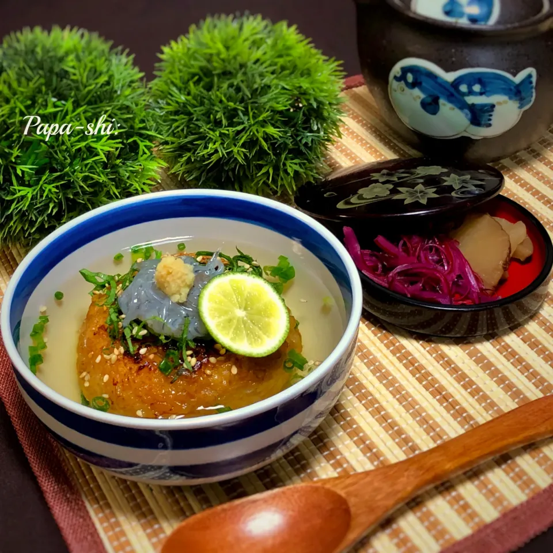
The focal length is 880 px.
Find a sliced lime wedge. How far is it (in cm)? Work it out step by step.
Location: (244, 314)
Edges: (206, 285), (282, 343)
Apparent size = sqrt((282 - 206)**2 + (343 - 285)**2) = 96 px
Real size ~ 3.6 cm
Depth = focal length * real size / apparent size = 880 * 3.6 / 96 = 33.0 cm
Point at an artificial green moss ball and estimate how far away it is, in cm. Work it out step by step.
Location: (246, 105)
Edges: (153, 81), (338, 129)
Apparent size = sqrt((338 - 153)**2 + (129 - 81)**2) = 191 px
Real size ~ 9.3 cm
Depth = focal length * real size / apparent size = 880 * 9.3 / 191 = 42.8 cm
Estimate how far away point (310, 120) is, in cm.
42.6
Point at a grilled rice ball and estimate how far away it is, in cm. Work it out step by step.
Location: (189, 389)
Edges: (76, 366), (287, 382)
Apparent size = sqrt((287 - 76)**2 + (382 - 366)**2) = 212 px
Real size ~ 8.0 cm
Depth = focal length * real size / apparent size = 880 * 8.0 / 212 = 33.2 cm
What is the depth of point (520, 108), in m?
0.434
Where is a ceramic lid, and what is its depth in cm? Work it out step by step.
Location: (400, 190)
Edges: (295, 199), (502, 182)
Apparent size = sqrt((502 - 295)**2 + (199 - 182)**2) = 208 px
Real size ~ 9.4 cm
Depth = focal length * real size / apparent size = 880 * 9.4 / 208 = 39.8 cm
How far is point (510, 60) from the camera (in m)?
0.415
